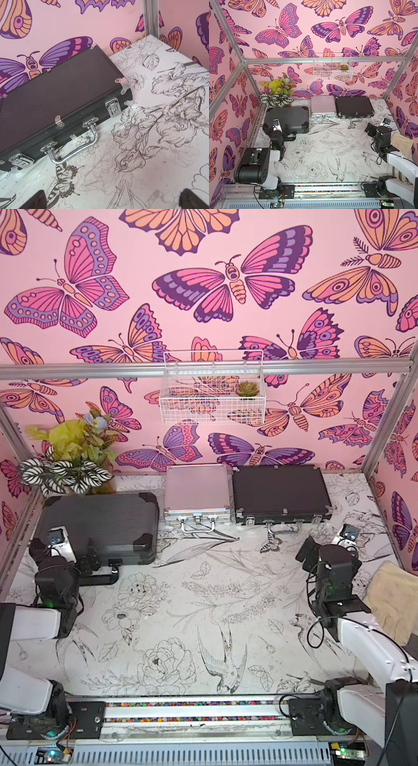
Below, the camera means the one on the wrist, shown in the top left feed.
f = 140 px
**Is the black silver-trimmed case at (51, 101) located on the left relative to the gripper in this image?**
Yep.

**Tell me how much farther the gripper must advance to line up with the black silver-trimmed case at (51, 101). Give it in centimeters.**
21.4

